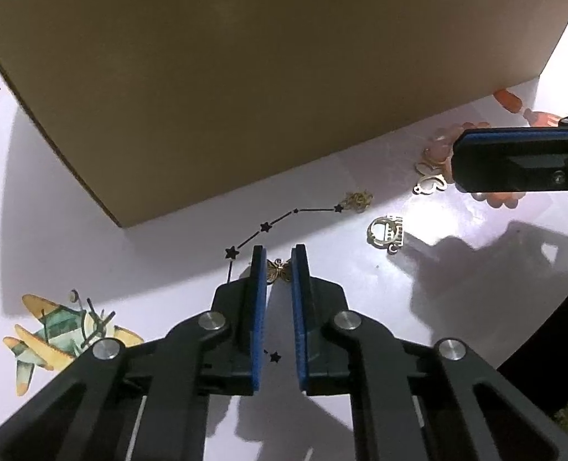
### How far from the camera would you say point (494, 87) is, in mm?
168 millimeters

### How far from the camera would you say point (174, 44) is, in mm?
75 millimeters

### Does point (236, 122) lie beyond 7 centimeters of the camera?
yes

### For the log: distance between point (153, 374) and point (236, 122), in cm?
8.3 centimeters

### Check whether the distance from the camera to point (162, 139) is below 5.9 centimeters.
no

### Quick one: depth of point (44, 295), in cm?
12.5 centimeters

